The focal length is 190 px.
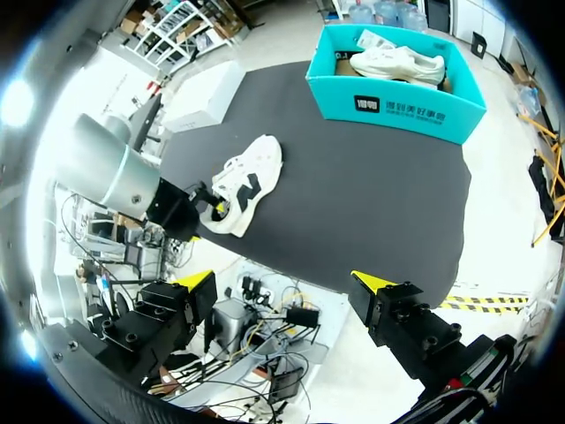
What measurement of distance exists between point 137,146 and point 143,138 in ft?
0.31

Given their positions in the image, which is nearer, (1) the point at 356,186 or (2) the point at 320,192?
(1) the point at 356,186

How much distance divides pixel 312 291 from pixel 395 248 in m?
0.79

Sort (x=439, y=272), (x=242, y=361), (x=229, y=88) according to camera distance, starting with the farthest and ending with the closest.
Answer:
(x=242, y=361), (x=229, y=88), (x=439, y=272)

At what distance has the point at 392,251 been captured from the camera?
1.127ft

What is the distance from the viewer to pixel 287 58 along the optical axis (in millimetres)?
1671

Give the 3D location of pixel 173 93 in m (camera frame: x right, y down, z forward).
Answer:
(-2.304, -2.407, 2.844)

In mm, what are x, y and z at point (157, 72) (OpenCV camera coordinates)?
(-3240, -3480, 2986)

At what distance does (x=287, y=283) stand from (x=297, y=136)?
0.89m

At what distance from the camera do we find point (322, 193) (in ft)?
1.41

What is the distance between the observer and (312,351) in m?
0.81

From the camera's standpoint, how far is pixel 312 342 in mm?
847

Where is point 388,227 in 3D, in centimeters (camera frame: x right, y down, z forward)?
(22.5, 4.0, 35.6)

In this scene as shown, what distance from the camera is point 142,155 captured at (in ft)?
4.29

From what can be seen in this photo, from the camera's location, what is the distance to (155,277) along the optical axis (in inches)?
65.42

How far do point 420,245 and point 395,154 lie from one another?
216 mm

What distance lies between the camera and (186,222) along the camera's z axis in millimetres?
295

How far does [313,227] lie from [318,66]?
39.4 cm

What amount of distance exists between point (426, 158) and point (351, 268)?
0.32 m

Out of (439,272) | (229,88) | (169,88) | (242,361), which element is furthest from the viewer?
(169,88)

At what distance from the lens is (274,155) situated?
1.482ft

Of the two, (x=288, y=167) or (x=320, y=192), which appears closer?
(x=320, y=192)

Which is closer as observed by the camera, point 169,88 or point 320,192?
point 320,192
